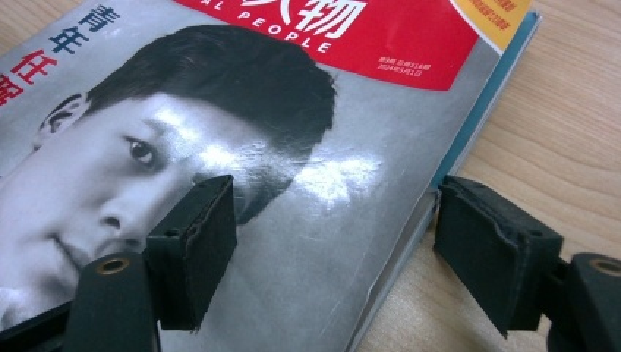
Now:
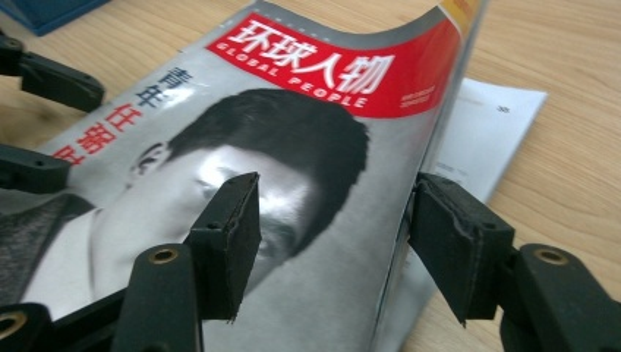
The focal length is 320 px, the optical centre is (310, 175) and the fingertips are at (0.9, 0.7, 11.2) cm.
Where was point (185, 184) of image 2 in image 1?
[108, 141]
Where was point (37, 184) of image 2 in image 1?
out of view
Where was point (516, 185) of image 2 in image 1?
[513, 135]
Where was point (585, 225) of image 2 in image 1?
[595, 181]
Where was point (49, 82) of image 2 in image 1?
out of view
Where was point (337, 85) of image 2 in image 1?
[294, 22]
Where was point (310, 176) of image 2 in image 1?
[262, 129]
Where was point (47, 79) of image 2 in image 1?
out of view
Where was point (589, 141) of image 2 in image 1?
[602, 83]
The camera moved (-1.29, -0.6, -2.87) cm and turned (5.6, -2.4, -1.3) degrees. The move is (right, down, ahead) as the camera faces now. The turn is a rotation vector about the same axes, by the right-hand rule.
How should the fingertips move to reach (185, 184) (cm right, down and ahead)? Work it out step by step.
Same point in image 1: (108, 141)
Lens distortion: small
With the camera's turn undone = (108, 141) rotated by (-5.6, 2.4, 1.3) degrees = (128, 169)
Disparity in x = 128 - 185 = -57 px
Pixels from centre = 128 - 310 = -182 px
Depth = (focal length * move right - pixels from centre * move ahead) / disparity = (320 * (-1.29) - (-182) * (-2.87)) / (-57) = (-412.8 - 522.34) / (-57) = -935.14 / (-57) = 16.4 cm
Right of the camera = (x - centre x) * depth / focal length = (185 - 310) * 16.4 / 320 = -6.4 cm
Down from the camera = (y - centre y) * depth / focal length = (184 - 175) * 16.4 / 320 = 0.5 cm
From the fingertips = (right, down, depth) - fingertips = (-6.4, 0.5, 16.4) - (0.9, 0.7, 11.2) = (-7.3, -0.2, 5.2) cm
Between the fingers? no
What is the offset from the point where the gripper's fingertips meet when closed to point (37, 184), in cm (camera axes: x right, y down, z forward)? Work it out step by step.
Same point in image 1: out of view, so can't triangulate
Estimated depth: about 14.9 cm
Right of the camera: about -12.9 cm
Down from the camera: about 0.4 cm
From the fingertips = (right, down, depth) - fingertips = (-12.9, 0.4, 14.9) - (0.9, 0.7, 11.2) = (-13.8, -0.3, 3.7) cm
Between the fingers? no
